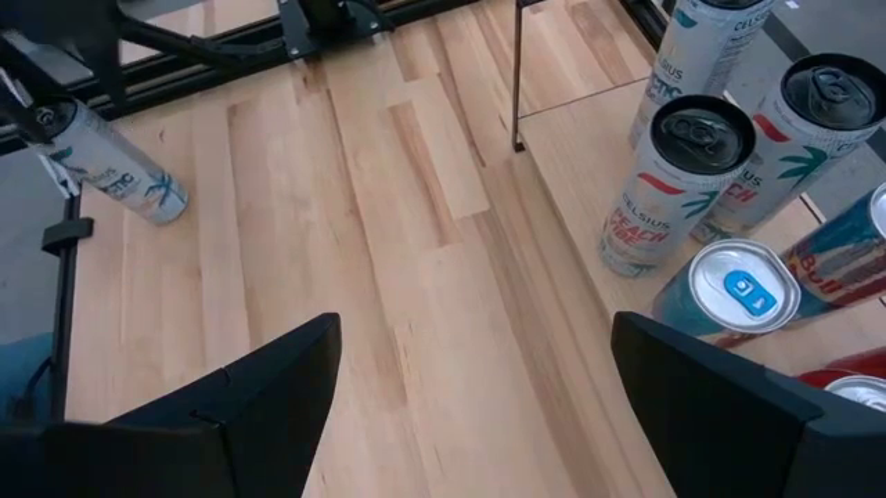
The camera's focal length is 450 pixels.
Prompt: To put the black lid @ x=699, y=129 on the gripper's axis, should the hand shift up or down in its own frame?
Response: Up

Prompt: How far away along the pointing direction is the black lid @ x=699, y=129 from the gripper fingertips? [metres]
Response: About 0.164 m

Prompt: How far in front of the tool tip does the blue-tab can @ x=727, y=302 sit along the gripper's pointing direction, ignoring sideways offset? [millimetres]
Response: About 113 mm

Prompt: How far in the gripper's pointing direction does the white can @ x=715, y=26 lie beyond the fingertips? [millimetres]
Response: About 230 mm

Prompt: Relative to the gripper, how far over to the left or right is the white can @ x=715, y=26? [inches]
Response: Right 6.7 in

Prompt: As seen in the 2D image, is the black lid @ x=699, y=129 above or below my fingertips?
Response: Above

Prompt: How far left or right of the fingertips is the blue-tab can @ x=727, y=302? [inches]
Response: Right 5.5 in

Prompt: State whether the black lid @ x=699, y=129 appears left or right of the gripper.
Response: Right

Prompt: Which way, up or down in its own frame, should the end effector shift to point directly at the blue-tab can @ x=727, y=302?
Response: Down

